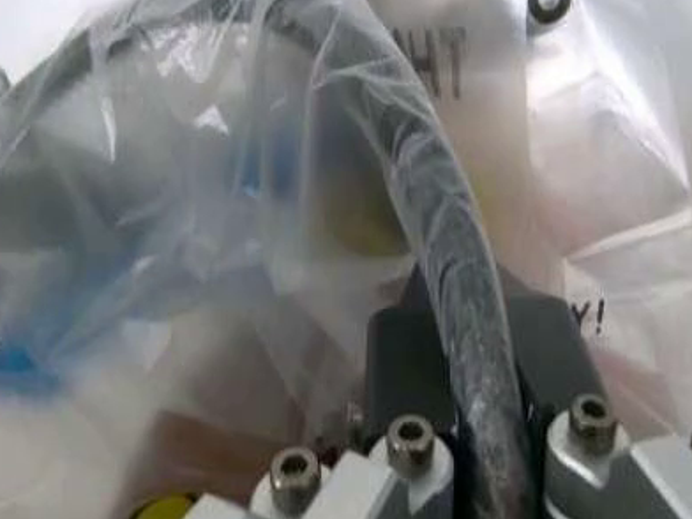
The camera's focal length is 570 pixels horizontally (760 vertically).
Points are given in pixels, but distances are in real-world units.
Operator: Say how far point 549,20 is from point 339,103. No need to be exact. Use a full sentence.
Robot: The Euclidean distance from point 549,20 to point 339,103 measures 22 cm.
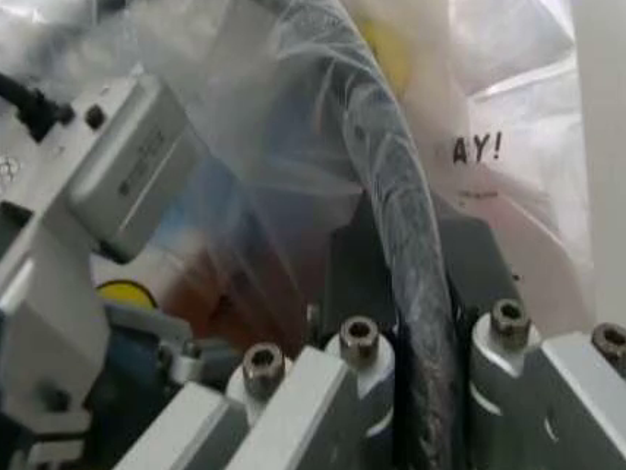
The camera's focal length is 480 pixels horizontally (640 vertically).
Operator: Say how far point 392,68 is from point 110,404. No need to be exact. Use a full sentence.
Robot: The Euclidean distance from point 392,68 to point 110,404 measures 26 cm.
